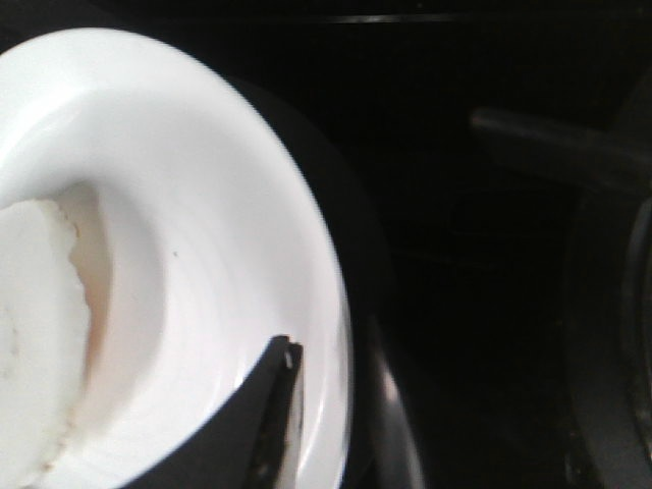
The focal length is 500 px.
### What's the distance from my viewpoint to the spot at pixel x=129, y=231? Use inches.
about 7.0 in

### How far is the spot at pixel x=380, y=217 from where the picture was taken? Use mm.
about 138 mm

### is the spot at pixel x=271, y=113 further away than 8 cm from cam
yes

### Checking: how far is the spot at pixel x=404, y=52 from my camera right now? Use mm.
about 134 mm

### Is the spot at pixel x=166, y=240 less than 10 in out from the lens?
yes

